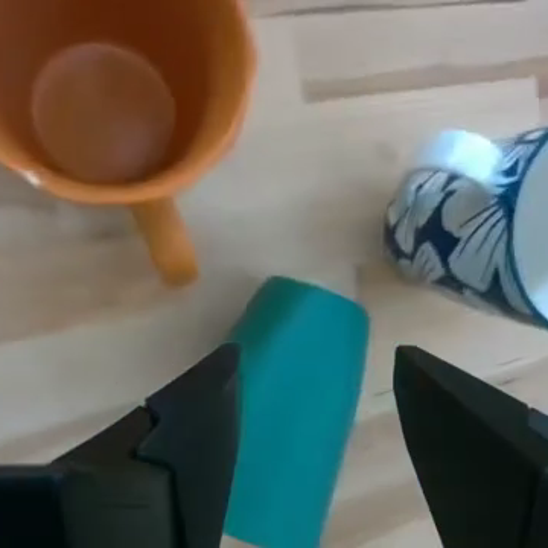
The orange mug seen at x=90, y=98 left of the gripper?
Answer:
Yes.
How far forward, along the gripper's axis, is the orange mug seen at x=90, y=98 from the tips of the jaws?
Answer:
Still 5.3 inches.
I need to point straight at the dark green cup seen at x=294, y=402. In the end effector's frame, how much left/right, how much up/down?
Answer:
It's 0.1 inches left and 2.1 inches down in the gripper's frame.
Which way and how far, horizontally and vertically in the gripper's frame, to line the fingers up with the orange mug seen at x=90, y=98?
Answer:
The alignment correction needed for the orange mug seen at x=90, y=98 in the end effector's frame is 3.6 inches left and 2.2 inches up.
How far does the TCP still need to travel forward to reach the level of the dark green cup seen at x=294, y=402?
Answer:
Still 2.5 inches.
